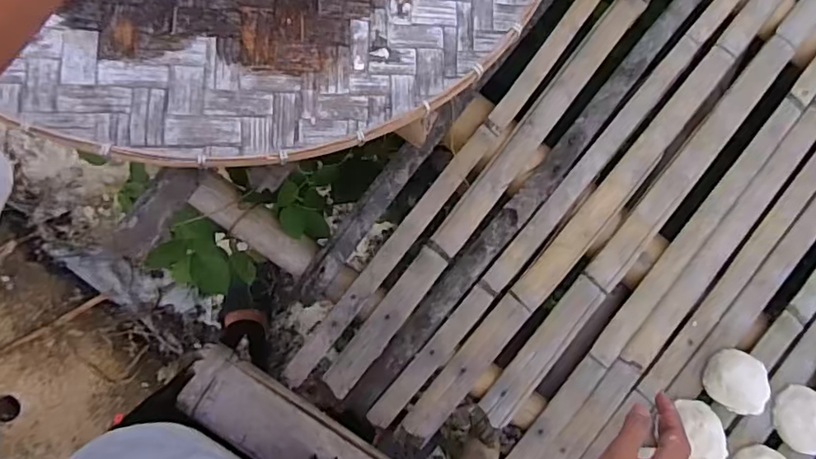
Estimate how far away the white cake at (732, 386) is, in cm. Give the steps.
Opposite edges: (701, 382), (769, 382)
True size ≈ 8.9 cm
Size in pixels = 769 - 701 = 68 px
Focal length ≈ 560 px
Depth = focal length × true size / size in pixels = 560 × 8.9 / 68 = 73.3 cm
